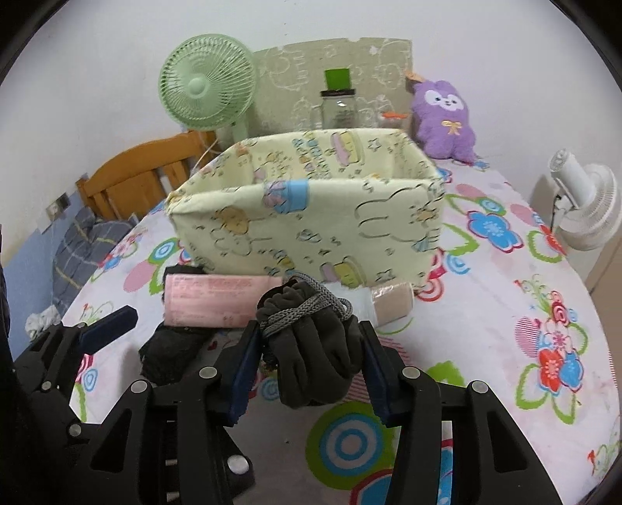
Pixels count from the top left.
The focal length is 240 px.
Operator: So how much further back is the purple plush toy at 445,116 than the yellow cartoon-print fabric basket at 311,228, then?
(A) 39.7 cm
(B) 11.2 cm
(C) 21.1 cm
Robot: (C)
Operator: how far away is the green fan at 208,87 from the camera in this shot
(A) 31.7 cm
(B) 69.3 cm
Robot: (A)
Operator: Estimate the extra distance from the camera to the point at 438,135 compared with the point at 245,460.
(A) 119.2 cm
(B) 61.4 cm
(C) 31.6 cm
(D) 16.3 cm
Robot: (C)
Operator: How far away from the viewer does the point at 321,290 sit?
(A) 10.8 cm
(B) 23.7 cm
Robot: (A)
